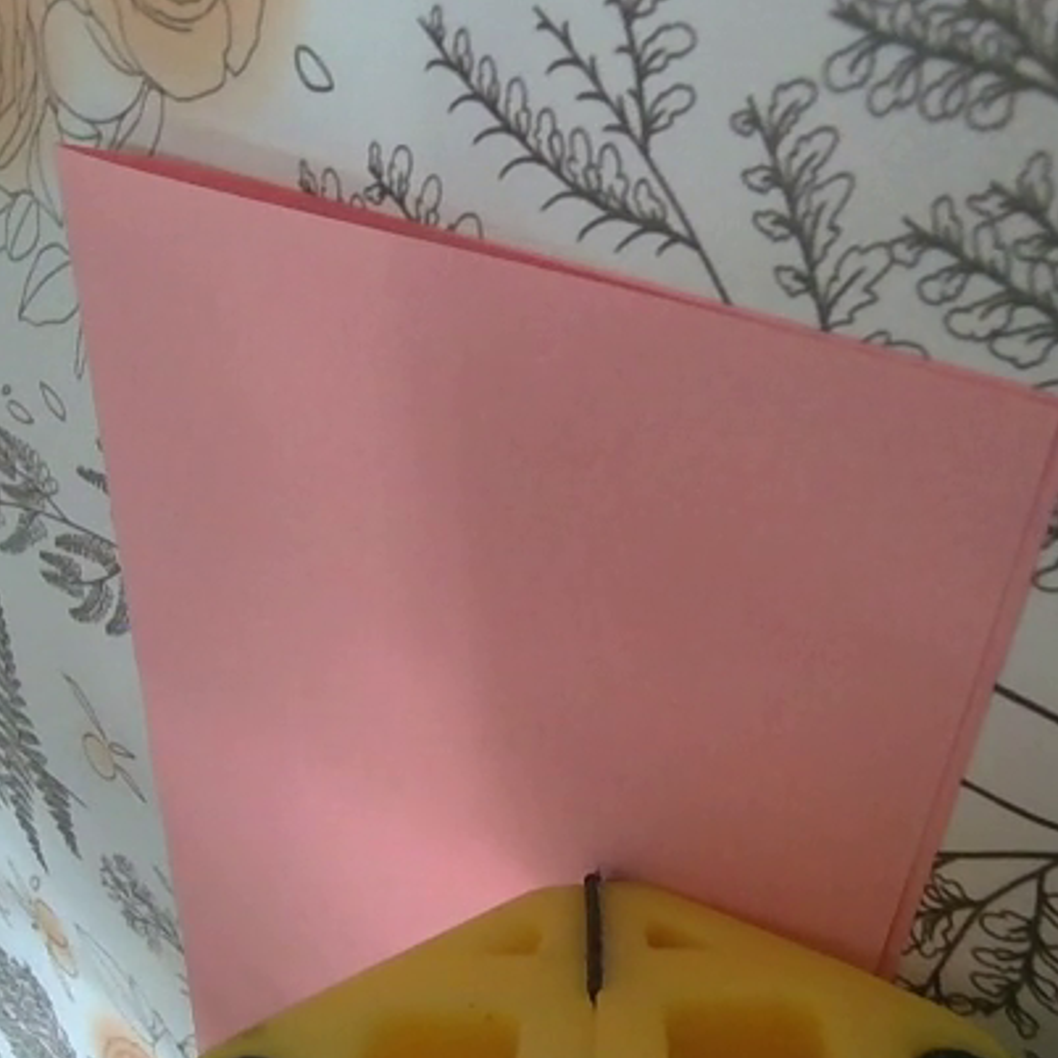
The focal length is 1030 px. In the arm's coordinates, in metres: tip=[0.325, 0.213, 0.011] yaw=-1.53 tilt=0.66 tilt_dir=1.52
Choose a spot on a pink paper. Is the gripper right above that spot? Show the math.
Pink paper: at (540, 572)
Going straight down, the gripper lands at: (604, 926)
Offset right in the image ≈ -0.006 m
Offset up in the image ≈ 0.035 m
Image right, in the arm's axes = (cos(yaw), sin(yaw)) = (cos(-1.53), sin(-1.53)) = (0.041, -0.999)
Image up, in the arm's axes = (-sin(yaw), cos(yaw)) = (0.999, 0.041)
Move = offset right × image right + offset up × image up = -0.006 × (0.041, -0.999) + 0.035 × (0.999, 0.041) = (0.035, 0.007) m
New position = tip + move = (0.325, 0.213) + (0.035, 0.007) = (0.360, 0.220) m
Distance to move = √(0.035² + 0.007²) = 0.036 m
Lined up (within 0.02 m)? 0.036 ≥ 0.02, so no
